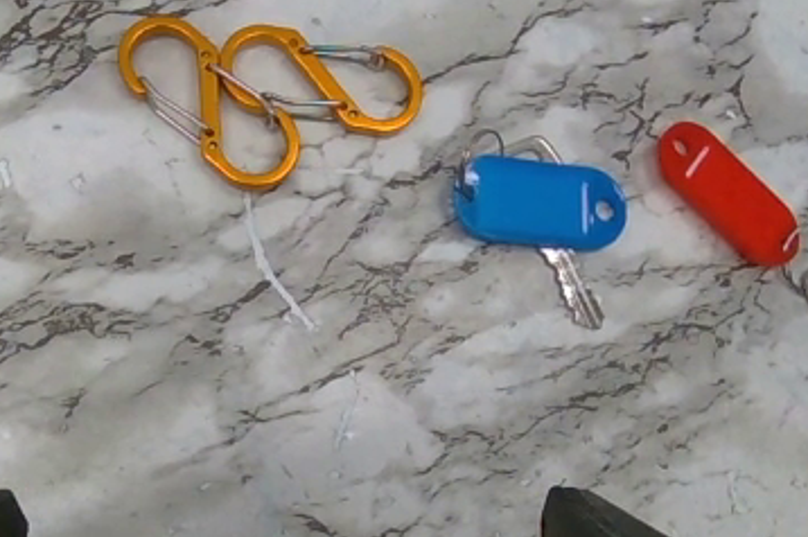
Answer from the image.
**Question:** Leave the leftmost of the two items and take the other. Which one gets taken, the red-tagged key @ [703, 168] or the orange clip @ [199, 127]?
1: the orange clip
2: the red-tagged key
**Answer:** 2

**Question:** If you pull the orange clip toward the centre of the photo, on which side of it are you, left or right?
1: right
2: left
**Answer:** 1

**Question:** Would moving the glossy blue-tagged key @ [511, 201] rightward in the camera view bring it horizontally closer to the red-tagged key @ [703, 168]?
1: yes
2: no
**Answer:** 1

